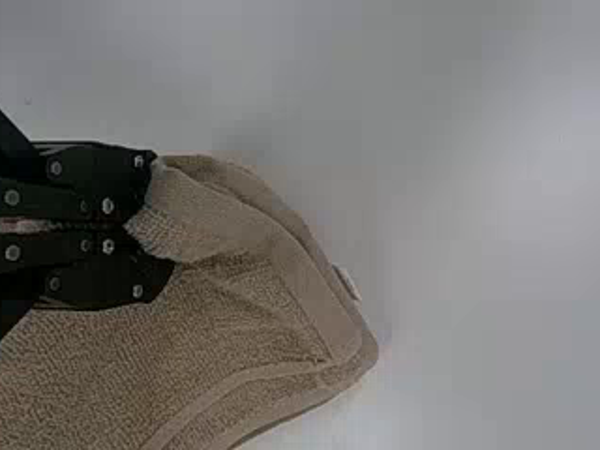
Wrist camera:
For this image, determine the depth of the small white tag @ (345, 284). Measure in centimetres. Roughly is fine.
24 centimetres
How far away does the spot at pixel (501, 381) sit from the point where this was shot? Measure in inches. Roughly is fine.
11 inches
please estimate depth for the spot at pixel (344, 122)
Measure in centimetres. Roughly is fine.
24 centimetres
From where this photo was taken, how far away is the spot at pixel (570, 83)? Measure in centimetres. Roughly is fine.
27 centimetres
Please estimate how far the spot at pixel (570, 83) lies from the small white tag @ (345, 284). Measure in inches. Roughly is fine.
8 inches
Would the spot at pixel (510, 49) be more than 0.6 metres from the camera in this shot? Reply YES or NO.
NO
